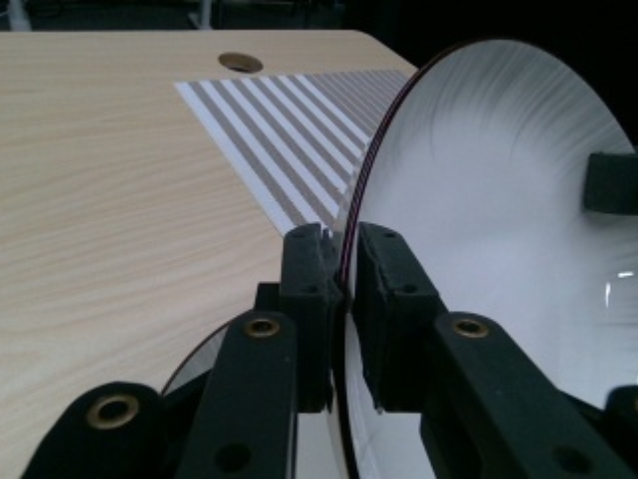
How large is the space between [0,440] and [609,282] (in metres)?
0.27

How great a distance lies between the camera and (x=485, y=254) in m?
0.17

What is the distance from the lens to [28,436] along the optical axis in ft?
0.59

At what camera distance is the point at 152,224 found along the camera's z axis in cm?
27.9

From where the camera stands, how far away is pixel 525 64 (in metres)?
0.15

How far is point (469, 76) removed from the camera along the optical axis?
145 millimetres

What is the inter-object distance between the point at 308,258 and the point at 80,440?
53mm

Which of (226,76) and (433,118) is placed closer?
(433,118)

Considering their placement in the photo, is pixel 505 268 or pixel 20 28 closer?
pixel 505 268

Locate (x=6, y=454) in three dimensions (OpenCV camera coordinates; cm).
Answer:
(-12.9, 8.8, 17.2)

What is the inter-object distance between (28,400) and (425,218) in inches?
7.44

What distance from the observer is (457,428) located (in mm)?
66

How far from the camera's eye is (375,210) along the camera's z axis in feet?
0.45

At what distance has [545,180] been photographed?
0.18 metres

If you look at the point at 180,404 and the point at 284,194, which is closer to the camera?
the point at 180,404

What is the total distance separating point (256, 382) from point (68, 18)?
2.19 m

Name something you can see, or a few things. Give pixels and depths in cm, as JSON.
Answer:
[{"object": "white plate", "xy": [519, 230], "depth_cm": 17.9}]

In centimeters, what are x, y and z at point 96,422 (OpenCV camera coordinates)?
(-2.9, 2.4, 5.5)
